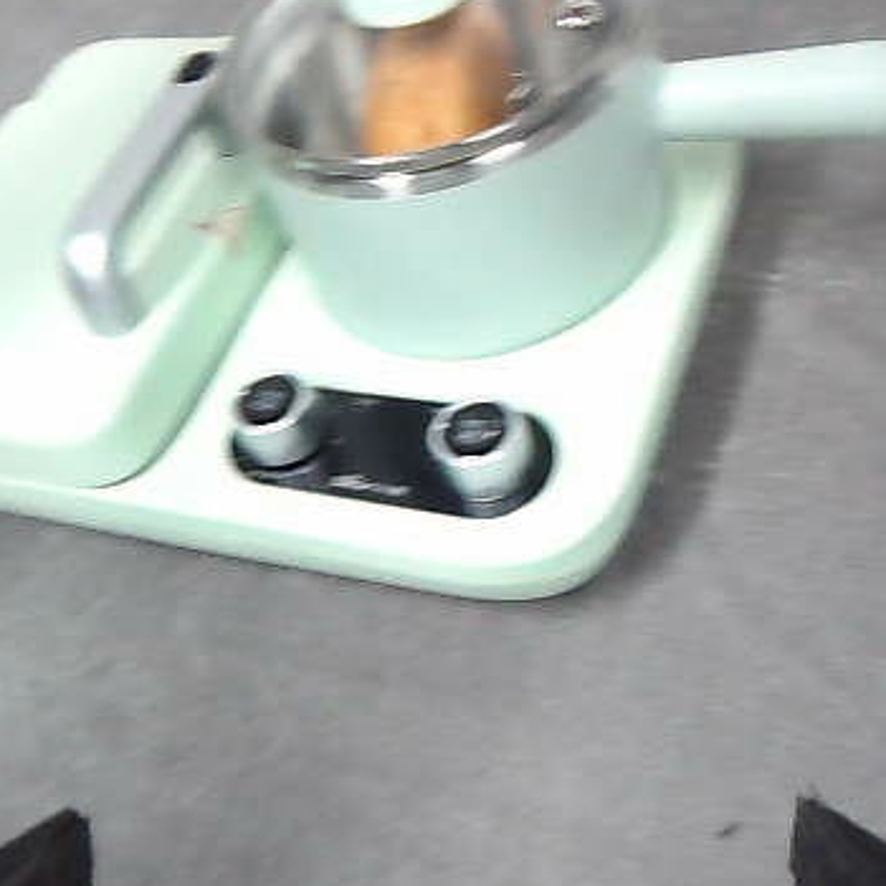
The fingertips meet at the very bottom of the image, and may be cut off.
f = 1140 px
Along the gripper's pointing direction, the lid at column 378, row 79 lies ahead of the fingertips by thirty-five centimetres.
Before approaching the lid at column 378, row 79, the arm must first move two centimetres left and nine centimetres up.
Relative to the jaws, the side-to-side position of the pot handle at column 844, row 87 is thirteen centimetres right.
